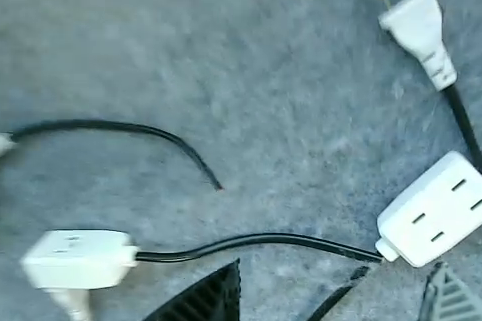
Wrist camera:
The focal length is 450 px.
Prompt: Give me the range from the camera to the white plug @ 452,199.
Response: 8.1 inches

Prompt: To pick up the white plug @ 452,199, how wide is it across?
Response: 1.3 inches

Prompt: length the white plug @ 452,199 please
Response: 2.3 inches

